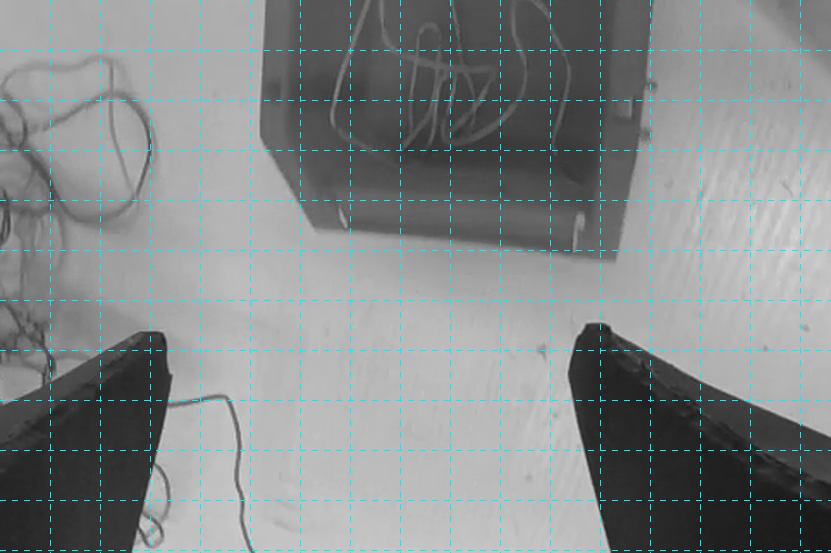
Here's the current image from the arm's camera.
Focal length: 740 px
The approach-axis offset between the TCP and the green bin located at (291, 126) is 11.0 centimetres.
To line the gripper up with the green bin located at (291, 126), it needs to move 2.4 centimetres to the left.
